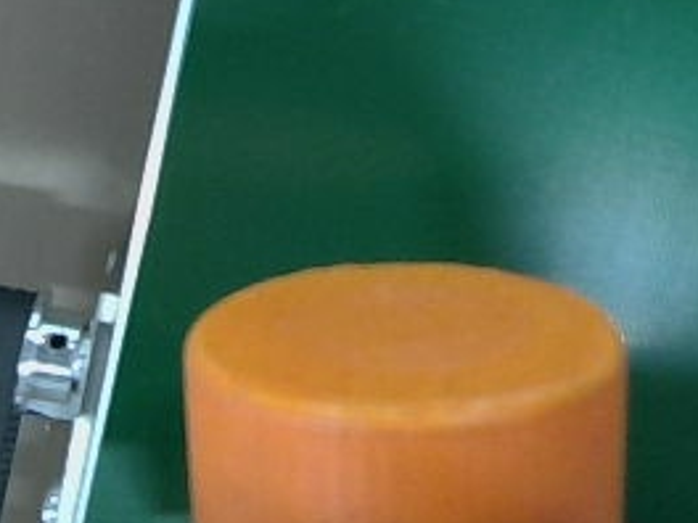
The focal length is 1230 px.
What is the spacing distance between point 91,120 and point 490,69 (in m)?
0.098

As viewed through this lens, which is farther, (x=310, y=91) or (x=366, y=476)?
(x=310, y=91)

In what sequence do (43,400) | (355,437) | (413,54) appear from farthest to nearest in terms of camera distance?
(43,400) > (413,54) > (355,437)

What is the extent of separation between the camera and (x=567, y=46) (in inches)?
6.38

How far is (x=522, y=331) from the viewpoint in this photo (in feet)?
0.444

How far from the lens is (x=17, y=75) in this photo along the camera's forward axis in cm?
22.8

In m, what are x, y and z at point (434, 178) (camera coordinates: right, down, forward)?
(0.012, -0.011, 0.165)

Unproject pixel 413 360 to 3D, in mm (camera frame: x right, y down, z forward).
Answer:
(7, 10, 128)

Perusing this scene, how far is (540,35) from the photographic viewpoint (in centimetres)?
16.1

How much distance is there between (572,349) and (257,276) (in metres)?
0.052

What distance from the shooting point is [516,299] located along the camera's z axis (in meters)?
0.145

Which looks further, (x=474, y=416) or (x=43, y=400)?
(x=43, y=400)

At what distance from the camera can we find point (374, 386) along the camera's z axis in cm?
12.2

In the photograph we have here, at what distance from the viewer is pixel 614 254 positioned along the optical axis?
0.171m

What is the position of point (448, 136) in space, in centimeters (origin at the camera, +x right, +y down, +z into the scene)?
(1.3, -1.7, 16.4)

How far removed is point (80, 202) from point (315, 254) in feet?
0.278

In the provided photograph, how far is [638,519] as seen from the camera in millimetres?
183

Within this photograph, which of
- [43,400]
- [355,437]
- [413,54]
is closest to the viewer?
[355,437]

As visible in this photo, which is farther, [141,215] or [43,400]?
[43,400]

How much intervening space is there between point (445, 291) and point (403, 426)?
3.1 centimetres

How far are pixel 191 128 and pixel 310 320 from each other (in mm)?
37

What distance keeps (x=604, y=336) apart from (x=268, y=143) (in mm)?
53

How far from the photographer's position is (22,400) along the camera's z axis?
0.661ft
